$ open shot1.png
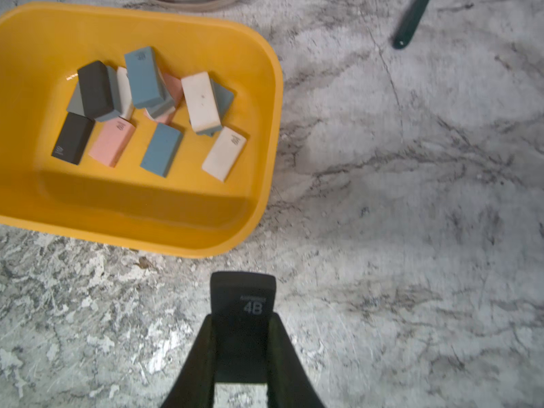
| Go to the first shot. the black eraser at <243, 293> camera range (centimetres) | 8 |
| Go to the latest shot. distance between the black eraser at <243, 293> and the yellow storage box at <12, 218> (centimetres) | 18 |
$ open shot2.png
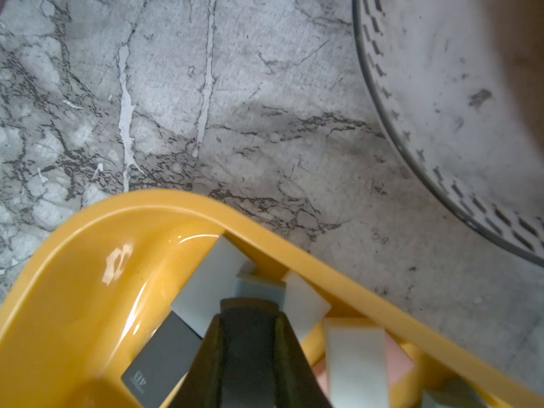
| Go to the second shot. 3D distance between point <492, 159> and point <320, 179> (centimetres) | 9 |
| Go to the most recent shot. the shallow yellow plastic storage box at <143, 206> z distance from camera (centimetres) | 6 |
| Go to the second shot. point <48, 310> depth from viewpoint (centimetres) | 8 |
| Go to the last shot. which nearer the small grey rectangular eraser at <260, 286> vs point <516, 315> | small grey rectangular eraser at <260, 286> |
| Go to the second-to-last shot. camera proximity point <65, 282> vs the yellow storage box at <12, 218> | yellow storage box at <12, 218> |
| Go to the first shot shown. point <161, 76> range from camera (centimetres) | 20 |
